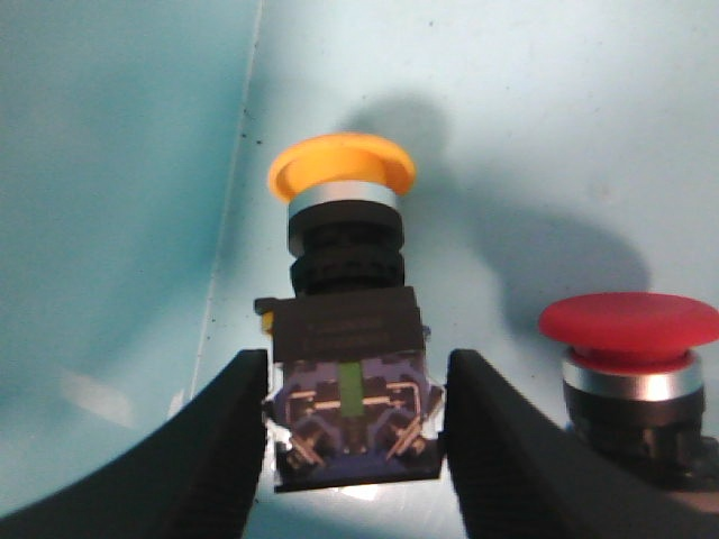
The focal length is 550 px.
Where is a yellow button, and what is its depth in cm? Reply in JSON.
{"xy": [337, 160], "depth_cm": 14.6}
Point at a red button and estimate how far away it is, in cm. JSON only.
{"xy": [629, 326], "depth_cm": 11.4}
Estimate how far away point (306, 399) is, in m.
0.106
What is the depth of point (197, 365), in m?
0.188
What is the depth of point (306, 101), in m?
0.175
